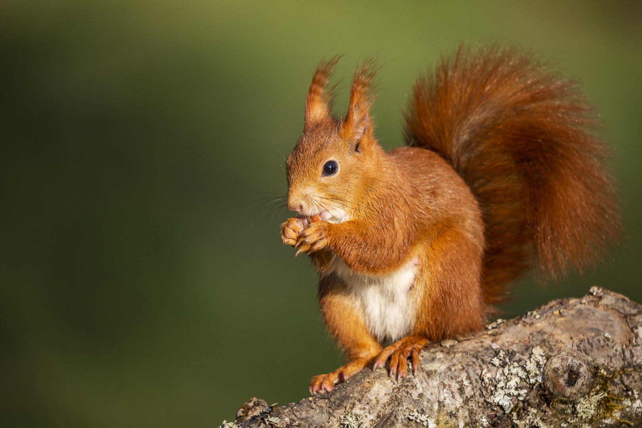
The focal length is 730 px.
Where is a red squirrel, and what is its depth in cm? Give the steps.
Location: (443, 201)
Endpoints: (320, 283), (587, 106)
Size in the image = sqrt((587 - 320)**2 + (283 - 106)**2) = 320 px
Physical size ~ 20.5 cm
Distance from the camera = focal length * physical size / size in the image = 730 * 20.5 / 320 = 46.8 cm
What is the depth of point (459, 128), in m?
0.49
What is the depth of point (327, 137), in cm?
44.7
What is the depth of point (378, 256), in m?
0.44
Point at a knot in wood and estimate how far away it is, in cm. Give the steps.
Location: (567, 377)
Endpoints: (546, 362), (587, 391)
Size in the image = sqrt((587 - 546)**2 + (391 - 362)**2) = 50 px
Physical size ~ 2.7 cm
Distance from the camera = focal length * physical size / size in the image = 730 * 2.7 / 50 = 39.4 cm
